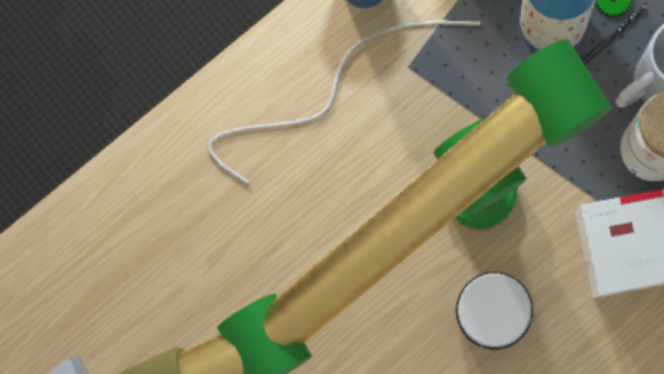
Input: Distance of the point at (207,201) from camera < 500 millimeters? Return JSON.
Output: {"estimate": false}
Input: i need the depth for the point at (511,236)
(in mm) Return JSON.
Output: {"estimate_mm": 1109}
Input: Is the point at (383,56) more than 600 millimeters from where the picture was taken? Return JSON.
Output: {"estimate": true}
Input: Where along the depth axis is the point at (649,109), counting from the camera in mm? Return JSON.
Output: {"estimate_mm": 973}
